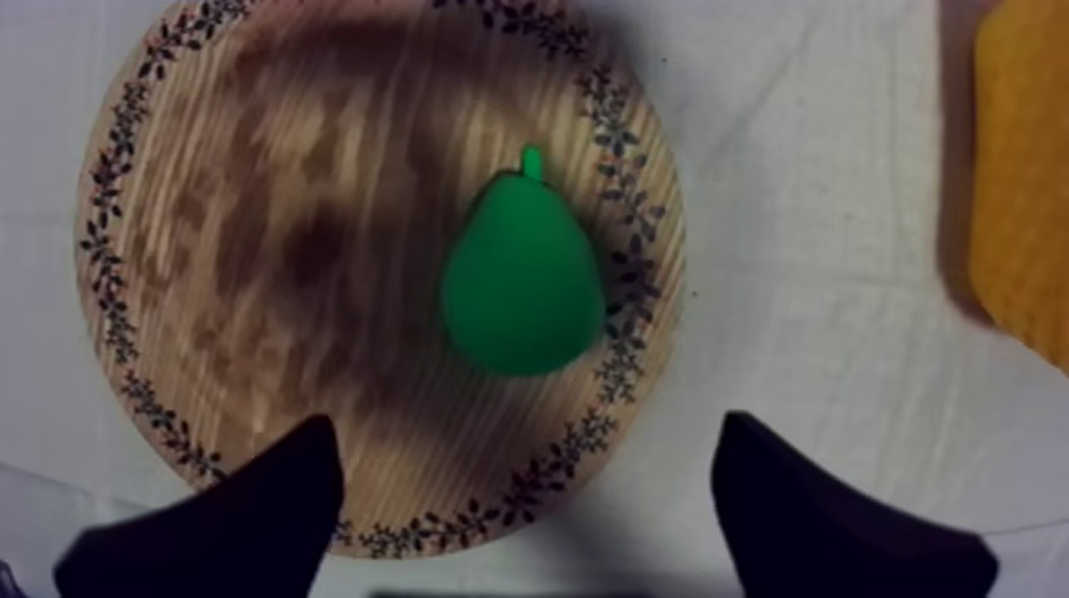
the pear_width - 6.1 cm
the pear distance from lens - 21.9 cm
